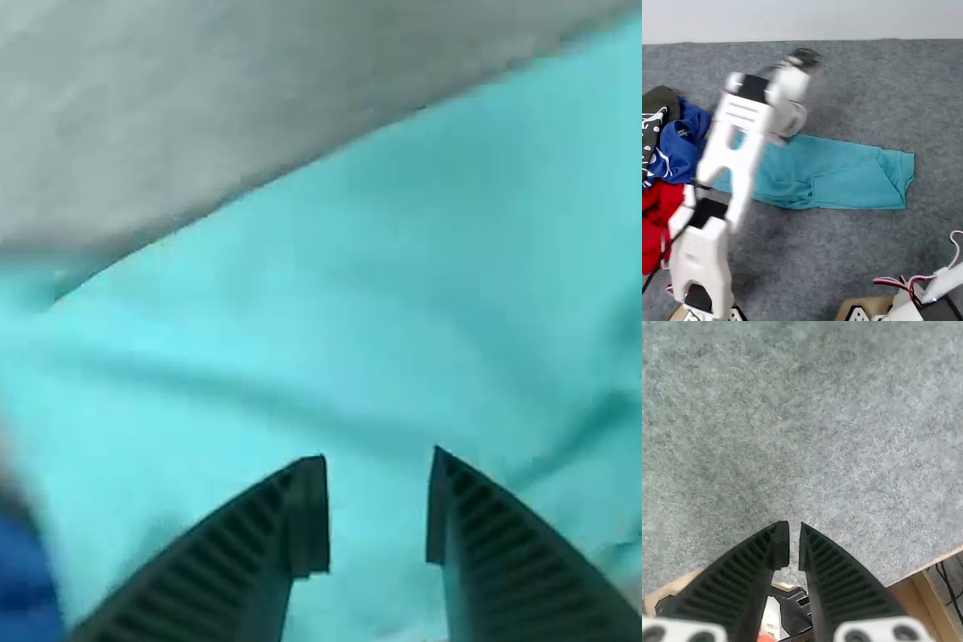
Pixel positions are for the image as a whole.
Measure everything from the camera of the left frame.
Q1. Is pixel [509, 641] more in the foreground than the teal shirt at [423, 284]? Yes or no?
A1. Yes

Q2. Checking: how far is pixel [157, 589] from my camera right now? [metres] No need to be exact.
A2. ~0.10 metres

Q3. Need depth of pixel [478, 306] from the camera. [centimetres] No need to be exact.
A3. ~21 centimetres

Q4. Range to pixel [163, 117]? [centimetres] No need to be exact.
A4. ~21 centimetres

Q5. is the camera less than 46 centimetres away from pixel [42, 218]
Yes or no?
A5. Yes

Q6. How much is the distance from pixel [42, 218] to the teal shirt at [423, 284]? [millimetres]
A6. ~111 millimetres

